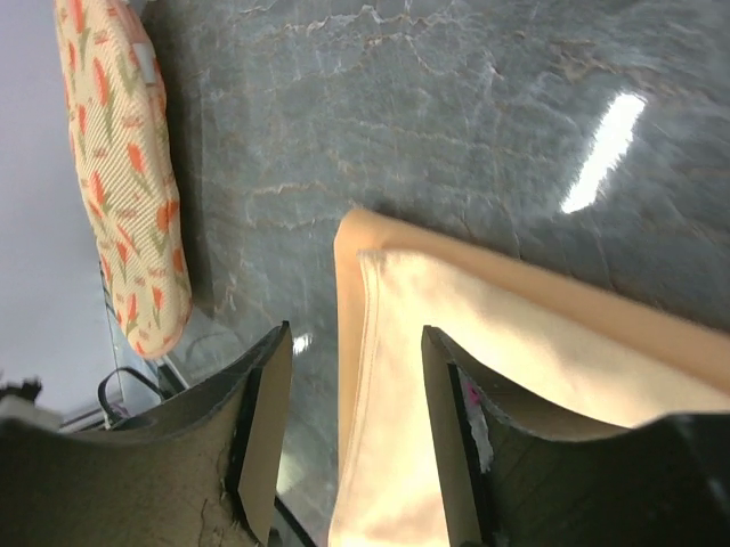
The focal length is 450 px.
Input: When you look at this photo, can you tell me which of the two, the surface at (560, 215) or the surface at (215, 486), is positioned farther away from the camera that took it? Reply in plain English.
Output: The surface at (560, 215) is further away.
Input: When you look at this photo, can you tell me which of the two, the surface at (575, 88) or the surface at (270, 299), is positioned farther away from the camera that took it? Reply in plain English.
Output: The surface at (270, 299) is further away.
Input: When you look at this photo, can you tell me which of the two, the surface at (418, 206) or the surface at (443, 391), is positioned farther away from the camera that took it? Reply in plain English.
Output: The surface at (418, 206) is further away.
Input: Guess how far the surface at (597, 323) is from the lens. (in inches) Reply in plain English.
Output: I'd say 5.4 inches.
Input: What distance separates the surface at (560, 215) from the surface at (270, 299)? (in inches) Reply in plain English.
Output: Roughly 8.1 inches.
